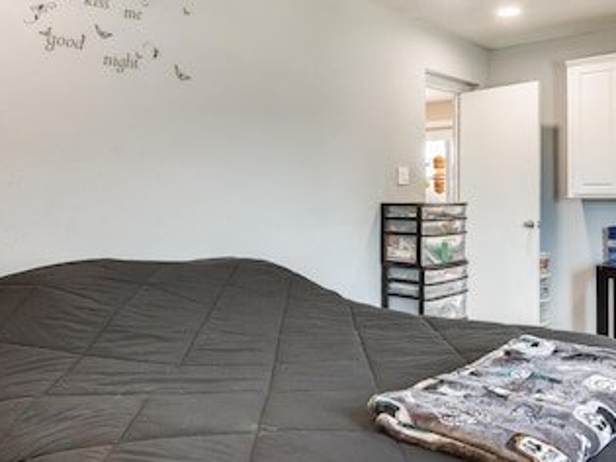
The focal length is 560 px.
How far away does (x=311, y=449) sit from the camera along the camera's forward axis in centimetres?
103

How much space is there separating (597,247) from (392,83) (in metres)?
2.07

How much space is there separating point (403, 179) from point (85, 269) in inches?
92.0

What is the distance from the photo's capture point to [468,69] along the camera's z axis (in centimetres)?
443

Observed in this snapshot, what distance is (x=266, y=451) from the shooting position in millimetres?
1033

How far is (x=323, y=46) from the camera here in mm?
3187

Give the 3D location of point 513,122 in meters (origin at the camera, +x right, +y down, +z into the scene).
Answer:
(1.56, -0.83, 4.11)

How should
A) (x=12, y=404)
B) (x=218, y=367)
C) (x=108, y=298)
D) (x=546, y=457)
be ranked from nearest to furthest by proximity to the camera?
(x=546, y=457), (x=12, y=404), (x=218, y=367), (x=108, y=298)

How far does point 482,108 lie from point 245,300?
2962 mm

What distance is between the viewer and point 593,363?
1373mm

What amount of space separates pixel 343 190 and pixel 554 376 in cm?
217

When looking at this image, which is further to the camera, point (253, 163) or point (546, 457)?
point (253, 163)

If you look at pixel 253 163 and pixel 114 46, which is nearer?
pixel 114 46

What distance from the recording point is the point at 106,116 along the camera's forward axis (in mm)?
2274

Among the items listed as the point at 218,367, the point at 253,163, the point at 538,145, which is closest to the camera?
the point at 218,367

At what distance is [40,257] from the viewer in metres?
2.11

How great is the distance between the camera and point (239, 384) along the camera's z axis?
1435mm

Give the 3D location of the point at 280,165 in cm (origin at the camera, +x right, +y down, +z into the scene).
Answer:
(-14, -35, 296)

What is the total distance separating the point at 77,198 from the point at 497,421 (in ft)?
5.78

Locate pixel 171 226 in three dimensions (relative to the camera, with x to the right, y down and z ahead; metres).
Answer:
(-0.59, -0.03, 2.50)

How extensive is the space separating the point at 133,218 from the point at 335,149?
1337mm

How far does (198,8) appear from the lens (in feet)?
8.43

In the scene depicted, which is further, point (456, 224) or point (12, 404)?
point (456, 224)
